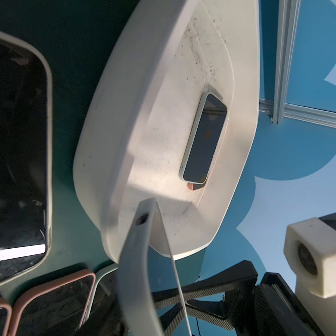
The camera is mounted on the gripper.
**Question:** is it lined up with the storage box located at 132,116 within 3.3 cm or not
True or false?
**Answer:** False

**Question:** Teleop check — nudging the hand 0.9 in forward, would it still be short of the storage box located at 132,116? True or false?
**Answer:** True

